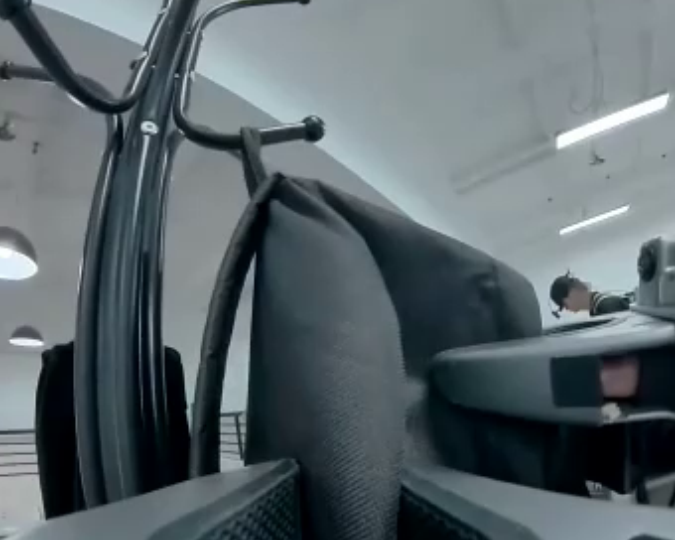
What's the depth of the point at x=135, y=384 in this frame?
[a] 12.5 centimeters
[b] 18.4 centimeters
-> [a] 12.5 centimeters
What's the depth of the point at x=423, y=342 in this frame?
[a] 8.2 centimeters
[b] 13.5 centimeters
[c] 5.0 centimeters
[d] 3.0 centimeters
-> [b] 13.5 centimeters
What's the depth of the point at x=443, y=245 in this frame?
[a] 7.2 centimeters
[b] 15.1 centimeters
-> [b] 15.1 centimeters
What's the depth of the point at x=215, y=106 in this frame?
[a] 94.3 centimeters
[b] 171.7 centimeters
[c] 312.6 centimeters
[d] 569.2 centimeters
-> [a] 94.3 centimeters
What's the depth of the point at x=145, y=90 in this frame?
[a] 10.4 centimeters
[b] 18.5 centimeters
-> [b] 18.5 centimeters
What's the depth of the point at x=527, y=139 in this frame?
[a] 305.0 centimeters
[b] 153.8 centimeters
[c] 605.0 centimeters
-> [a] 305.0 centimeters
